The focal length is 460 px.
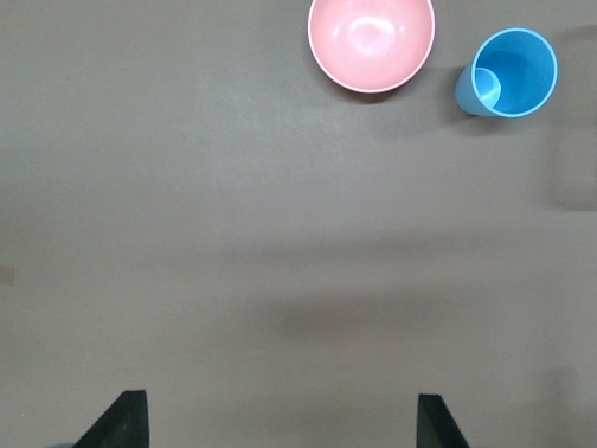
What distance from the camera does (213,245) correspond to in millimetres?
579

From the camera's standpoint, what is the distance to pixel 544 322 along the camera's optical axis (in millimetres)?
570

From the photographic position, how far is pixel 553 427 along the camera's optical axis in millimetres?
586

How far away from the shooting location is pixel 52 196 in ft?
1.911

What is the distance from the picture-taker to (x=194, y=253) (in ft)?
1.908

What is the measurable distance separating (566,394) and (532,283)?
160 millimetres

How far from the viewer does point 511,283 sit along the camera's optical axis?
22.31 inches

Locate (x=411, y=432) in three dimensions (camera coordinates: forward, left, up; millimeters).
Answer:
(596, -151, -278)

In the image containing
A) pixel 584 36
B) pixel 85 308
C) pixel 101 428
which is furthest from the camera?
pixel 85 308

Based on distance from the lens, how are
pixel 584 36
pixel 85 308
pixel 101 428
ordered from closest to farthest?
pixel 101 428 → pixel 584 36 → pixel 85 308

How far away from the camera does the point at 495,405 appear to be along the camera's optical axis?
58.6 centimetres

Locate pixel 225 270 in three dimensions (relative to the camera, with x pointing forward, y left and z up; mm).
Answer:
(582, 91, -59)

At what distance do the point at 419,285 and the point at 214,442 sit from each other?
1.134ft

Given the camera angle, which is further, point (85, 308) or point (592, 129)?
point (85, 308)

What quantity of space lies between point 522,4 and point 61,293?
2.194ft

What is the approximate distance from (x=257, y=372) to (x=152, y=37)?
0.435 m

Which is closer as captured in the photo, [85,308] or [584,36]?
[584,36]

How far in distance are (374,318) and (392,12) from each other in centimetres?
36.5

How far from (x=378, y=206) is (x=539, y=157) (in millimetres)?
205

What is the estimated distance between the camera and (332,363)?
590 millimetres

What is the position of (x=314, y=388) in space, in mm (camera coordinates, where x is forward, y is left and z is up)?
(595, -21, -216)

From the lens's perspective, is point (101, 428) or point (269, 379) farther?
point (269, 379)

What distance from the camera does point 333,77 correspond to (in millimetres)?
499
